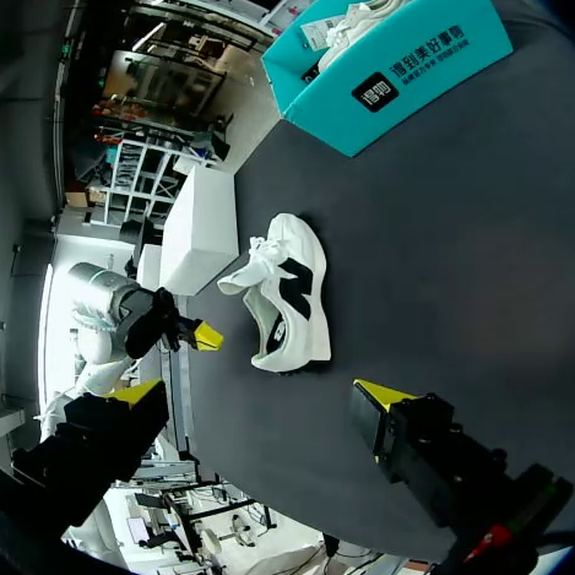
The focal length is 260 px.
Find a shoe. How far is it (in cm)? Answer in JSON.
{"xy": [283, 274], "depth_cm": 40.8}
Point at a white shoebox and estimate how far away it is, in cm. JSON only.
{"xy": [199, 237], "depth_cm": 64.5}
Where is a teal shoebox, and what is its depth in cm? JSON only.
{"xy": [357, 81], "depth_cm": 24.0}
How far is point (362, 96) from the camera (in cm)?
26.3
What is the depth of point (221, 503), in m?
1.607
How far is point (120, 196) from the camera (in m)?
4.154
